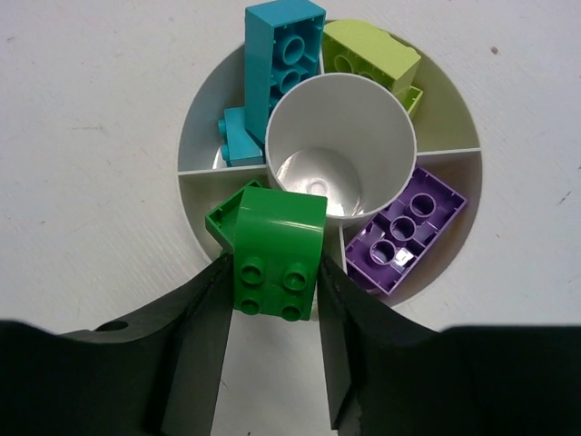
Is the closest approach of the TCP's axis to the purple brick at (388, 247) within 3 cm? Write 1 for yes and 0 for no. 0
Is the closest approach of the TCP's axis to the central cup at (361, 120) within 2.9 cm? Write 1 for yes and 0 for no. 0
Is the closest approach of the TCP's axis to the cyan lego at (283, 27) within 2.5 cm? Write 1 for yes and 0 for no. 0
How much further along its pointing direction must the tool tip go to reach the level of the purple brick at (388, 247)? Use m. 0.023 m
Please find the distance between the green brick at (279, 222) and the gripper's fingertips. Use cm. 2.7 cm
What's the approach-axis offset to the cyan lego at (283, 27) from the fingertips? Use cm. 8.0 cm
